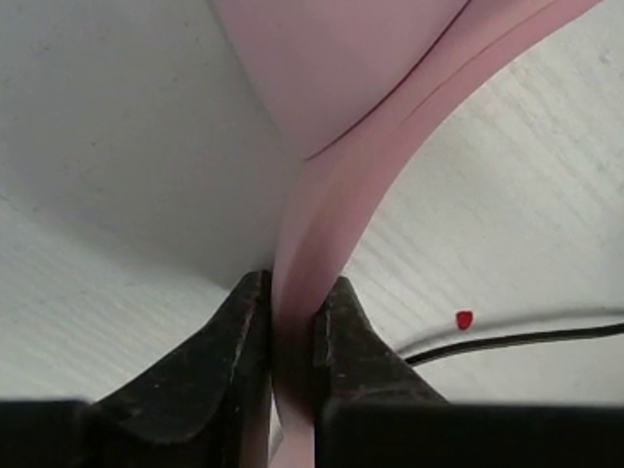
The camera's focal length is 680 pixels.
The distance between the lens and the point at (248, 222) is 143 mm.
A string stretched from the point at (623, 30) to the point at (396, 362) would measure 82 mm.
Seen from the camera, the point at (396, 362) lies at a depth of 95 mm.
